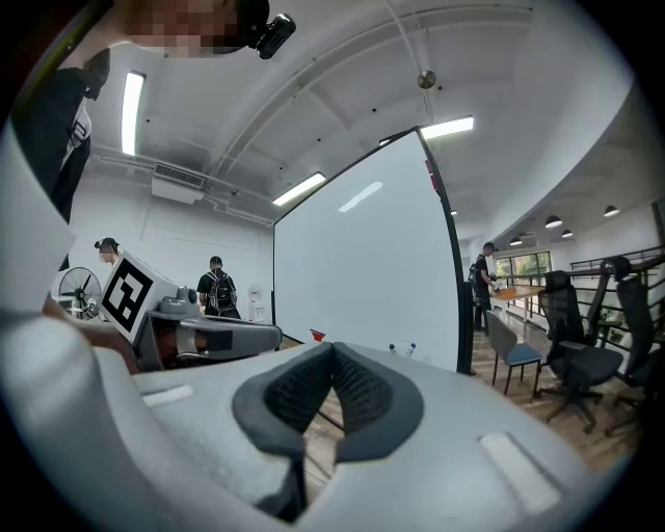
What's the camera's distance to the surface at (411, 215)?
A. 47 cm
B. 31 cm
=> A
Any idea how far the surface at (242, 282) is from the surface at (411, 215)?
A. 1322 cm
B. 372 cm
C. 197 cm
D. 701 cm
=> B
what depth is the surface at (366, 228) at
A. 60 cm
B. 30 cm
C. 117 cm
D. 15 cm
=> A
